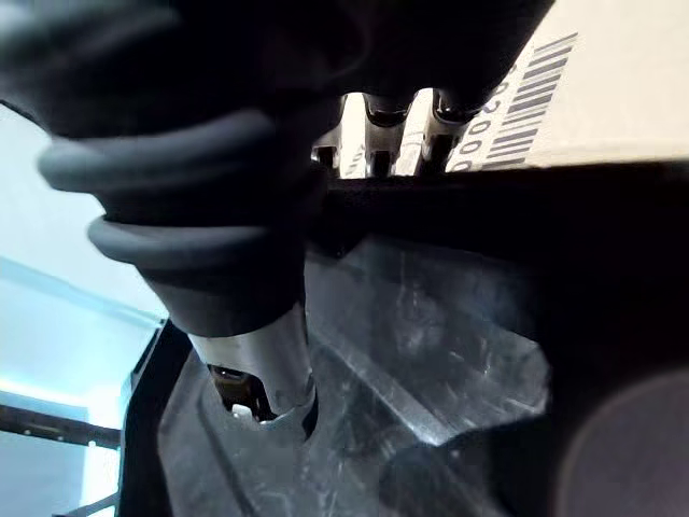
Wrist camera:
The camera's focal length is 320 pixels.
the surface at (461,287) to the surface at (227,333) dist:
3.2 in
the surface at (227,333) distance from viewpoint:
2.4 in
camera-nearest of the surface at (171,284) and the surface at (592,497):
the surface at (171,284)
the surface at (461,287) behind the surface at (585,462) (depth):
1.2 in
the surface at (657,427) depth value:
2.9 in
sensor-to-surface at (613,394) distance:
3.3 in
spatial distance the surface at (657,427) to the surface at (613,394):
0.4 in
